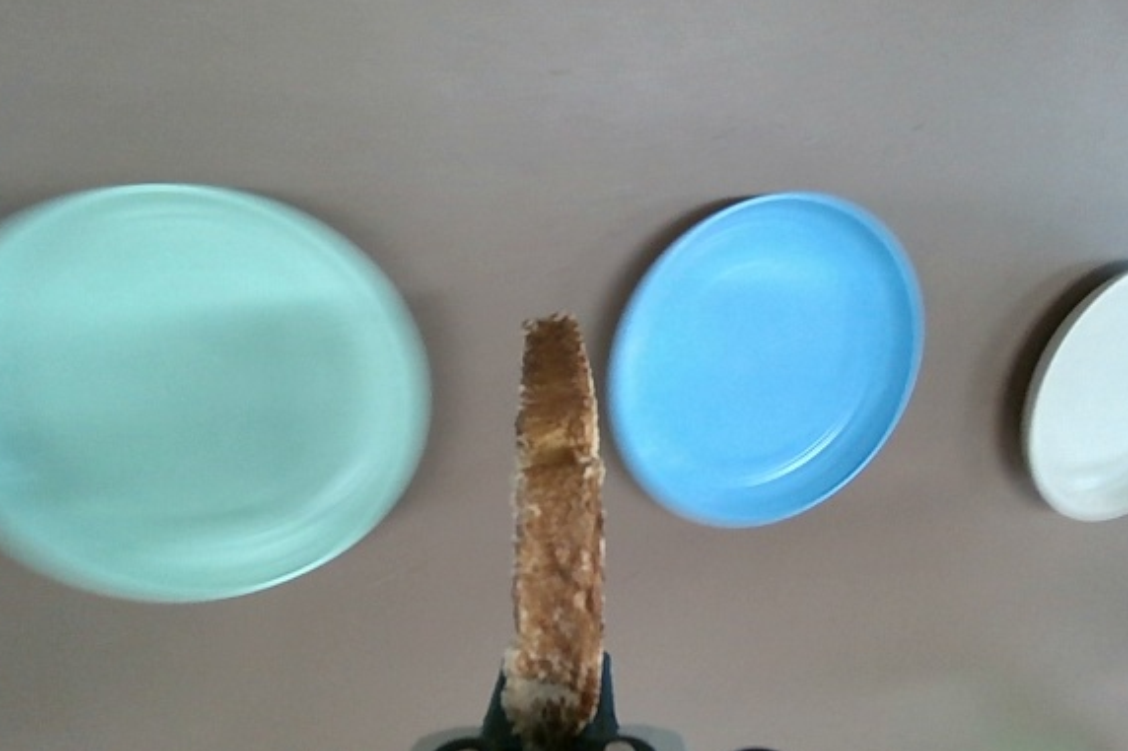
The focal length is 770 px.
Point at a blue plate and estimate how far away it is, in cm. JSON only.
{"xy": [766, 359], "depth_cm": 46.0}
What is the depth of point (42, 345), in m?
0.333
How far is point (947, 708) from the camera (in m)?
0.637
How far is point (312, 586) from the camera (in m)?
0.421
